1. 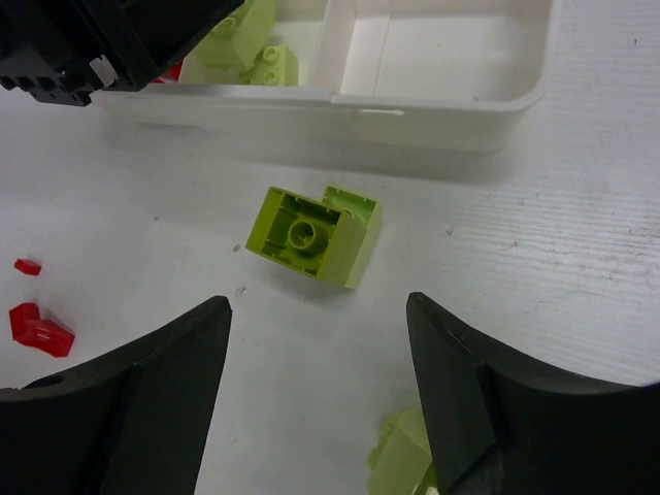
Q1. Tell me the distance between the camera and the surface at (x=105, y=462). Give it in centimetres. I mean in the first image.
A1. 6.9

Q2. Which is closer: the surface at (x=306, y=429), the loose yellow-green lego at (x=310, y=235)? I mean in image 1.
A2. loose yellow-green lego at (x=310, y=235)

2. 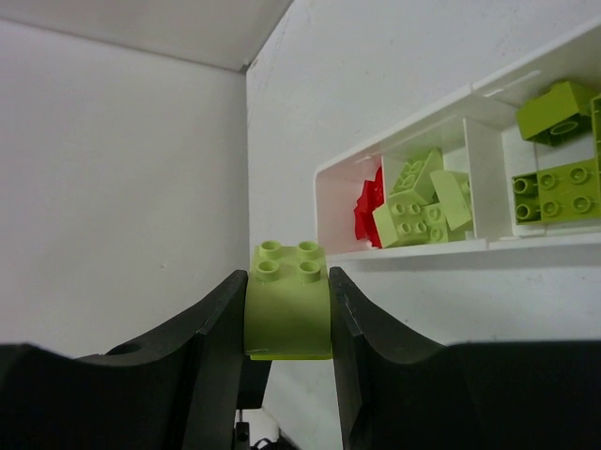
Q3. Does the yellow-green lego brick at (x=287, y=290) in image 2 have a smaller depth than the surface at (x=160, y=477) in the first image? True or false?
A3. false

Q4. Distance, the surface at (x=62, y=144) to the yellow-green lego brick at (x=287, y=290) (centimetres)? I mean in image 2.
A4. 74.5

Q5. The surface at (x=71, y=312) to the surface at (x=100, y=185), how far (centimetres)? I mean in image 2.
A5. 24.7

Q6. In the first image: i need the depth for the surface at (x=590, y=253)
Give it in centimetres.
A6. 19.2

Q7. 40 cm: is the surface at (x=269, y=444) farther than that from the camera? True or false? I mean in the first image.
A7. false

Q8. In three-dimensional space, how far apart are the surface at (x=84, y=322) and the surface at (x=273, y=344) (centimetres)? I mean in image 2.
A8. 69.5

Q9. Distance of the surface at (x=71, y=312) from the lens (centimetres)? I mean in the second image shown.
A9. 67.7

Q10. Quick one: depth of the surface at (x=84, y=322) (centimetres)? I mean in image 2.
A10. 68.4

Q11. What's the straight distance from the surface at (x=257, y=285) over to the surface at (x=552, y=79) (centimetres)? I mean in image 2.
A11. 19.3

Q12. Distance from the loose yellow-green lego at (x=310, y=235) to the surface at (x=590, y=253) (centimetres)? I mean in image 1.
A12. 13.3

